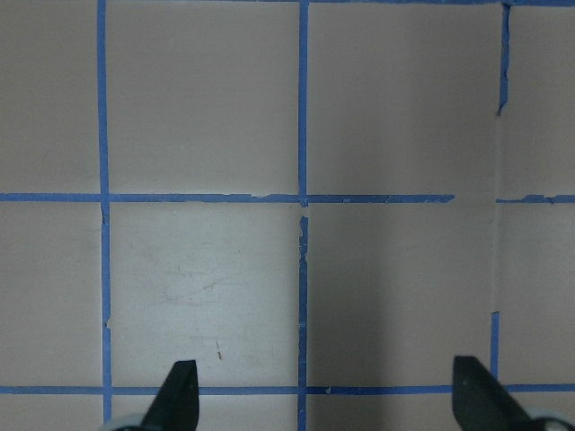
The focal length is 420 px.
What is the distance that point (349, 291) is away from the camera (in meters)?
0.515

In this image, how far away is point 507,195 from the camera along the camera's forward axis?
0.510 m

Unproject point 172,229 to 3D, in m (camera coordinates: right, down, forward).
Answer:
(-0.146, 0.017, 0.504)

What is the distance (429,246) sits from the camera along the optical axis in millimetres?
513

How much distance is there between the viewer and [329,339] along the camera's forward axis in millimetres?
519

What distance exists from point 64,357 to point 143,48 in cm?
38.4

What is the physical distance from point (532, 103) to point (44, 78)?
0.575m

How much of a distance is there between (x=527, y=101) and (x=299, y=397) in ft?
1.490

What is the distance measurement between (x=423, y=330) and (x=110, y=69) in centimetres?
48.9

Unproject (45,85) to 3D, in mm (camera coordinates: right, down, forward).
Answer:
(-290, -150, 486)

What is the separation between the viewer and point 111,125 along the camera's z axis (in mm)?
492

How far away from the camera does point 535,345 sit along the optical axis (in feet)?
1.728

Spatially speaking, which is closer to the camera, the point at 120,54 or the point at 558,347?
the point at 120,54

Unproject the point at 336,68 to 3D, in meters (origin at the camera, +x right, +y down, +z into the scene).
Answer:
(0.049, -0.171, 0.492)

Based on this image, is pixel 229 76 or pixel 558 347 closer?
pixel 229 76

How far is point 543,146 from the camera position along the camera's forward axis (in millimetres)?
506

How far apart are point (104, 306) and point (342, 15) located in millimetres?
447

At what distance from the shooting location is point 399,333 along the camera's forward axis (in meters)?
0.521

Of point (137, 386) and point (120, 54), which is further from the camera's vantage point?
point (137, 386)

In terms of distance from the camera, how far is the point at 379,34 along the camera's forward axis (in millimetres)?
490

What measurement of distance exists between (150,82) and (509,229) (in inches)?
18.30
